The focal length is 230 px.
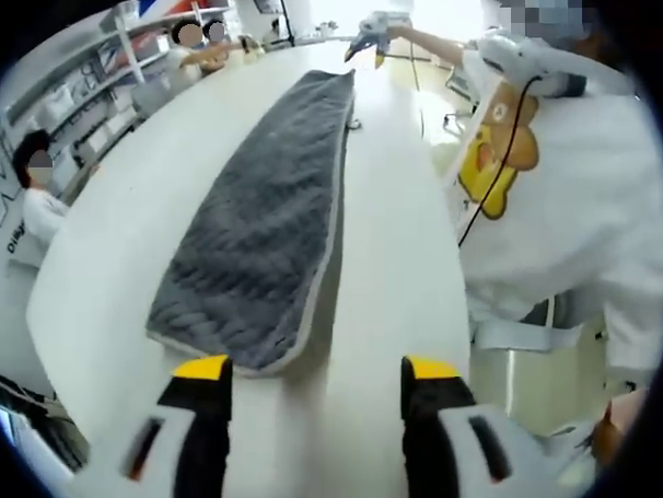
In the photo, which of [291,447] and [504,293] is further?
[504,293]

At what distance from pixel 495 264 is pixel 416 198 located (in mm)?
191

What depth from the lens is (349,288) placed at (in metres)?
0.195

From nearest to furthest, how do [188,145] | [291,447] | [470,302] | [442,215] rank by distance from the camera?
[291,447] → [442,215] → [470,302] → [188,145]

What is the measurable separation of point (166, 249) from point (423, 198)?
0.322 m

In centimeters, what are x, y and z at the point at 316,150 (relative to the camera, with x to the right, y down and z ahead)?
(-1.9, -13.2, 29.0)

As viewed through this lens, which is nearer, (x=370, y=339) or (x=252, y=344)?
(x=252, y=344)

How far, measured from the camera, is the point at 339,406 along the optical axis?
0.141 meters

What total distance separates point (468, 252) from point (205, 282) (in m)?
0.384

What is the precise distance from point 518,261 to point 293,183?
1.103 ft

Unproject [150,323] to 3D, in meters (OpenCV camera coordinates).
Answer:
(-0.160, 0.065, 0.149)

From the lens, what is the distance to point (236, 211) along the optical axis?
0.753 ft

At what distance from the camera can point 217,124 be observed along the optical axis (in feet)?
1.447

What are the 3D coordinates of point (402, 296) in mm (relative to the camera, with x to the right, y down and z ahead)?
(60, 39, 186)

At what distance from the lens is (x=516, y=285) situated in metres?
0.271

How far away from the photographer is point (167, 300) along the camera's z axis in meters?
0.166

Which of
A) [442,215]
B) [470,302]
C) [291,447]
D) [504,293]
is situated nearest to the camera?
[291,447]

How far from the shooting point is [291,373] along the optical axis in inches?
6.22

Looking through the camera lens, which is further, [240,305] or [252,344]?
[240,305]

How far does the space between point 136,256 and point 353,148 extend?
354 mm

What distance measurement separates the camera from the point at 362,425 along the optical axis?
0.430ft

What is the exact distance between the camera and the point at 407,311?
0.582 ft

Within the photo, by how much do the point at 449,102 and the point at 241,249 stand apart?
10.676 ft
